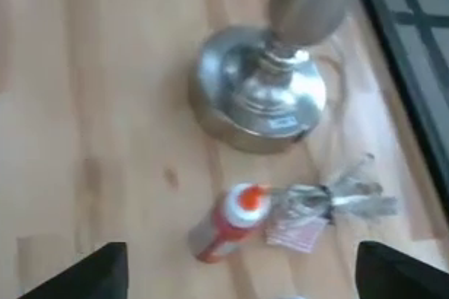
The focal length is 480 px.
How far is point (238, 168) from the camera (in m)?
0.439
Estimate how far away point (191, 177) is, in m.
0.421
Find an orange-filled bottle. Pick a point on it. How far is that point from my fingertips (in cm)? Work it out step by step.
Where the fingertips would meet: pixel (255, 268), depth ~ 10.9 cm
Orange-filled bottle: pixel (235, 218), depth ~ 31.6 cm
Ahead = object depth - fingertip depth = 31.6 - 10.9 = 20.7 cm
Right of the fingertips ~ 0.7 cm
Down from the fingertips ~ 0.2 cm
Distance = sqrt(ahead**2 + right**2 + down**2) = sqrt(20.7**2 + 0.7**2 + 0.2**2) = 20.7 cm
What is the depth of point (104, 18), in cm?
46.7
